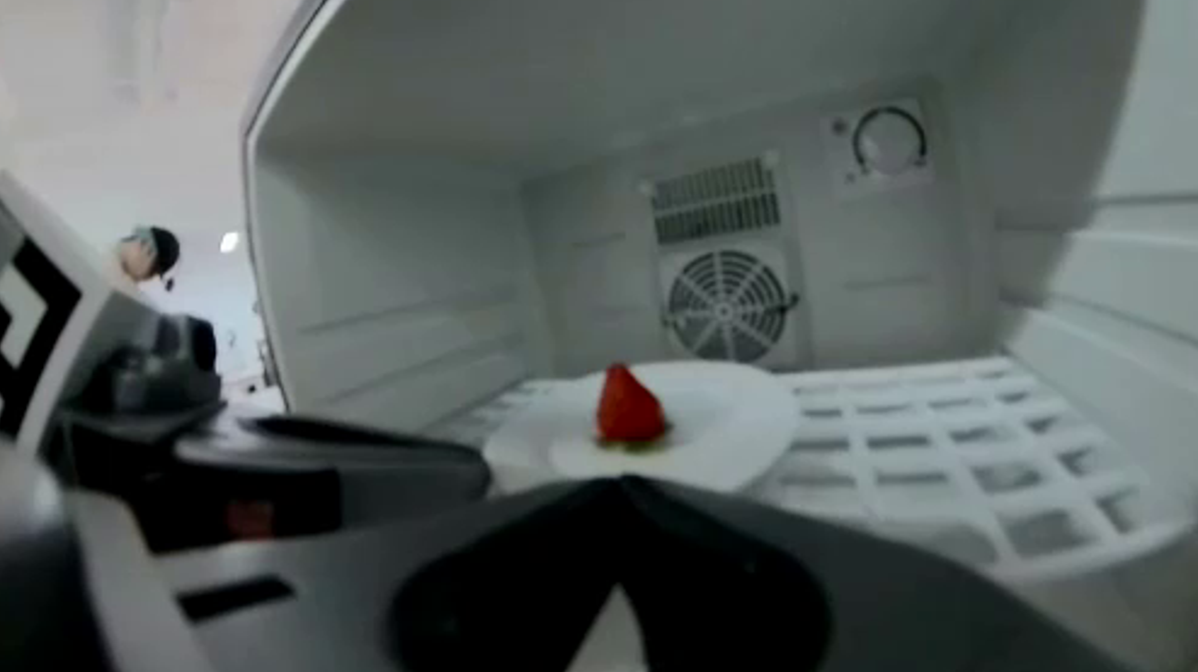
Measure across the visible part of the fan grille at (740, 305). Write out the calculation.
Actual span ≈ 8.1 cm
Endpoints: (667, 301), (786, 309)
Span in pixels = √((786 − 667)² + (309 − 301)²) = 119 px
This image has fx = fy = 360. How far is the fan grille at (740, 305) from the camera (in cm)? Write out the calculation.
Depth = focal length × actual span / span in pixels = 360 × 8.1 / 119 = 24.5 cm
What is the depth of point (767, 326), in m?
0.23
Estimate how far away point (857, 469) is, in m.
0.12
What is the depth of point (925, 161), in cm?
17.3
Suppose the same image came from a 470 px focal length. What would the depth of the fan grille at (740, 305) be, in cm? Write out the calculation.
Depth = focal length × actual span / span in pixels = 470 × 8.1 / 119 = 32.0 cm
